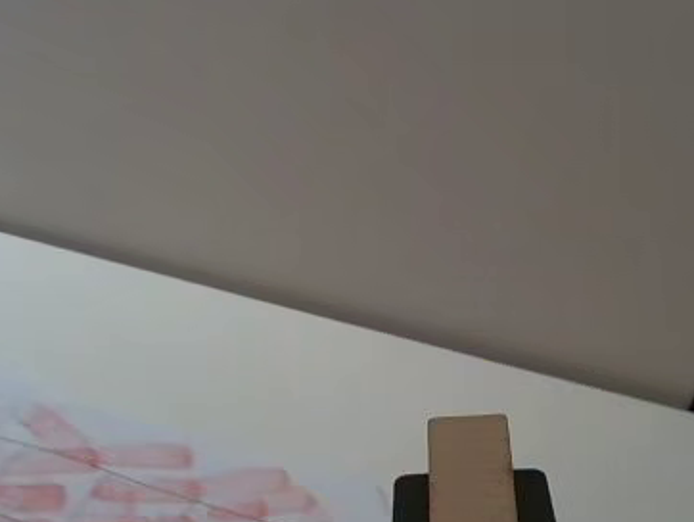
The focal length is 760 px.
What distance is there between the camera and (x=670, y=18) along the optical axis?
30.4 cm

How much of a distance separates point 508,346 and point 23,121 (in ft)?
0.99

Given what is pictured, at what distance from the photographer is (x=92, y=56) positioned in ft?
1.38

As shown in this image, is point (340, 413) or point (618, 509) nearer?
point (618, 509)

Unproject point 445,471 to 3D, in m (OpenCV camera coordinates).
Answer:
(0.020, 0.043, 0.152)

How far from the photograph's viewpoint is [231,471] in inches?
12.89

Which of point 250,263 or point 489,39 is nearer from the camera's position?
point 489,39

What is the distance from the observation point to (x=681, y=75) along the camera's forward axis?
313mm

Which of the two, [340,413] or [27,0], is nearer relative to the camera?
[340,413]

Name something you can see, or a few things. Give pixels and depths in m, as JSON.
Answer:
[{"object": "stamp", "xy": [472, 517], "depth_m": 0.145}]

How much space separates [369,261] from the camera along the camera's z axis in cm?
41.8

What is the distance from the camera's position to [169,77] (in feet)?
1.34

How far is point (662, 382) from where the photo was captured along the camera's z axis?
1.264ft

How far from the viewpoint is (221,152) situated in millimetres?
420

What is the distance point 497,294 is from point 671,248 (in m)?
0.09

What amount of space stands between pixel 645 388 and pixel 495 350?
8.5 centimetres

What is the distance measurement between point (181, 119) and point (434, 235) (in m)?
0.15

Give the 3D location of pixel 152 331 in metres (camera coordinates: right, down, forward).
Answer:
(-0.095, 0.036, 0.392)
